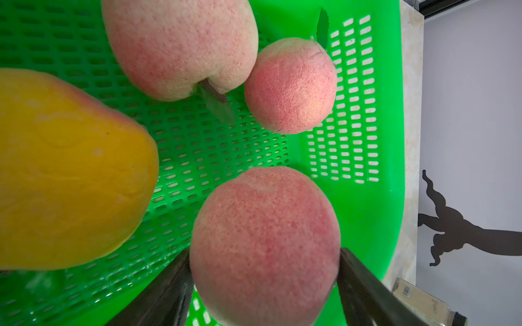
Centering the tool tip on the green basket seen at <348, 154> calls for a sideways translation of 3.4 inches right.
